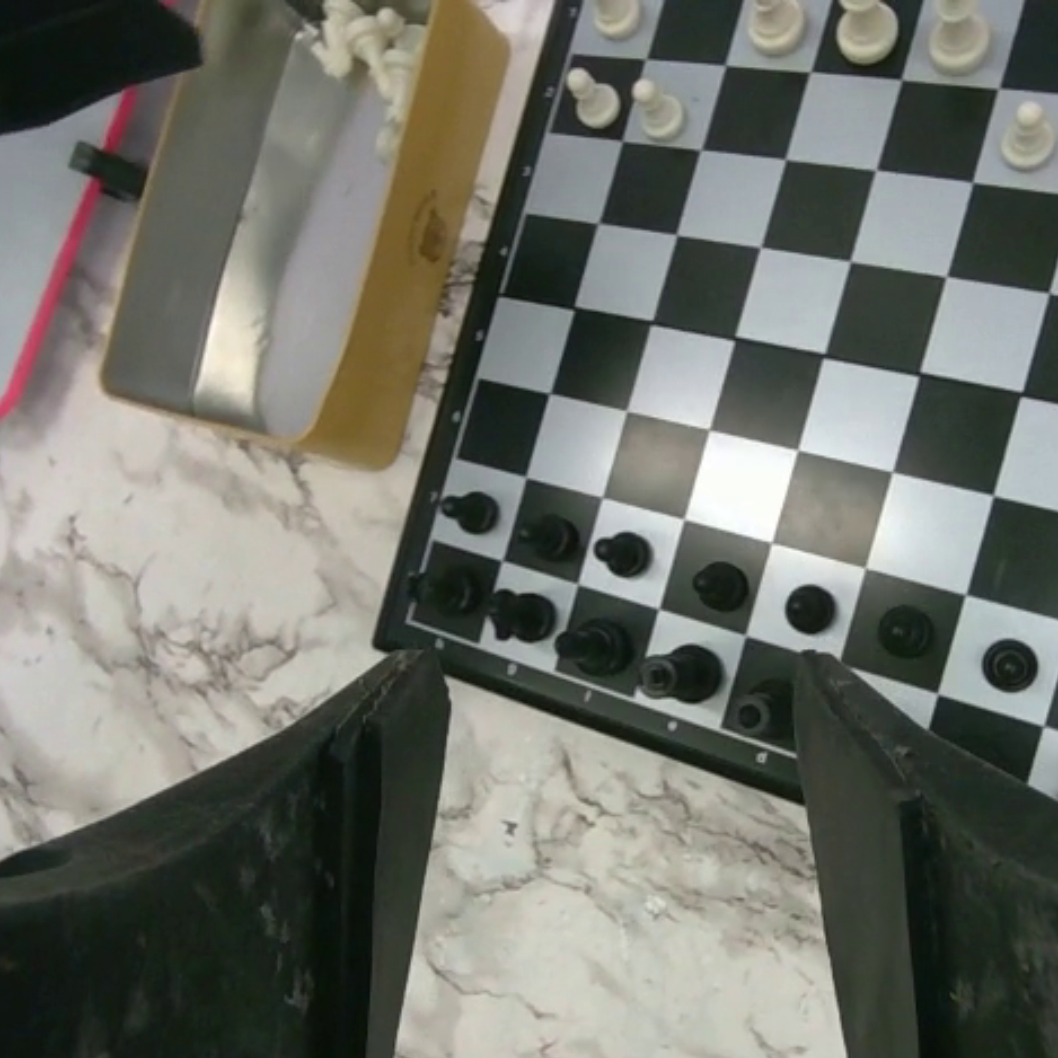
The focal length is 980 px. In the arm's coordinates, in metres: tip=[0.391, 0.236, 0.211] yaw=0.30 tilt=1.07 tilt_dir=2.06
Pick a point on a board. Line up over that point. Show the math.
Board: at (901, 371)
Where the gripper would land: (826, 690)
Gap right in the image ≈ 0.030 m
Gap up in the image ≈ 0.101 m
Image right, in the arm's axes = (cos(yaw), sin(yaw)) = (cos(0.30), sin(0.30)) = (0.955, 0.296)
Image up, in the arm's axes = (-sin(yaw), cos(yaw)) = (-0.296, 0.955)
Move = gap right × image right + gap up × image up = 0.030 × (0.955, 0.296) + 0.101 × (-0.296, 0.955) = (-0.001, 0.105) m
Target = tip + move = (0.391, 0.236) + (-0.001, 0.105) = (0.390, 0.341) m
Distance to move = √((-0.001)² + 0.105²) = 0.105 m
Lined up to begin with (within 0.02 m)? 0.105 ≥ 0.02, so no
